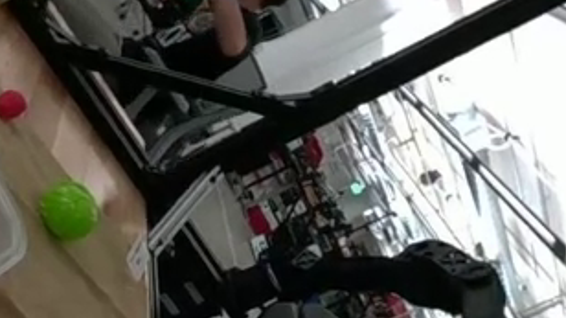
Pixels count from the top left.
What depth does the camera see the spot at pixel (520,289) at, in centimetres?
The spot at pixel (520,289) sits about 450 centimetres away.

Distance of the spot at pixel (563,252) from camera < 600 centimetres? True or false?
True

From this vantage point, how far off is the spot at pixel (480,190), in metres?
Maybe 4.56 metres.

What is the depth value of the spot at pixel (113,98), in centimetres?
80 centimetres, roughly.

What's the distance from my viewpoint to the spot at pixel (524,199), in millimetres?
Roughly 4424 millimetres from the viewpoint.

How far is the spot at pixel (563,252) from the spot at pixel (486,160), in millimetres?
Roughly 848 millimetres.

